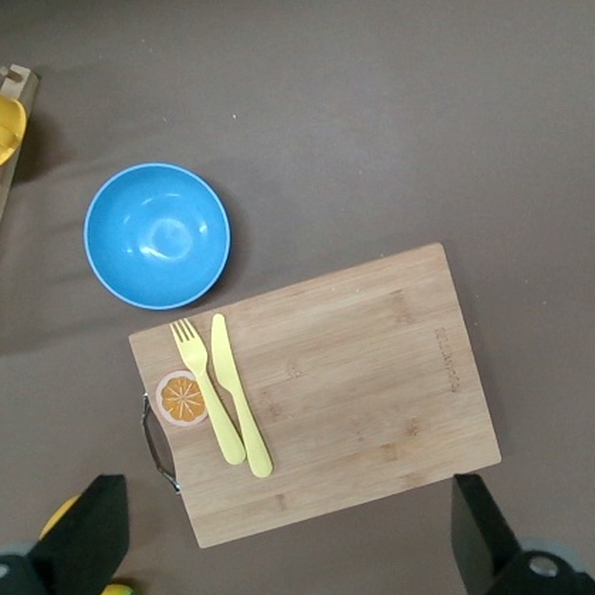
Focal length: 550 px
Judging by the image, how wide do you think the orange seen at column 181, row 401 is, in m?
I'd estimate 0.044 m.
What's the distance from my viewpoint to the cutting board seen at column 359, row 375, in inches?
About 21.9 in.
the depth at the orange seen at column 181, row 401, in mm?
Roughly 553 mm from the viewpoint.
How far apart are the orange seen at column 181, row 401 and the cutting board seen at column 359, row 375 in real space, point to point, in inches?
Looks like 7.2 in.
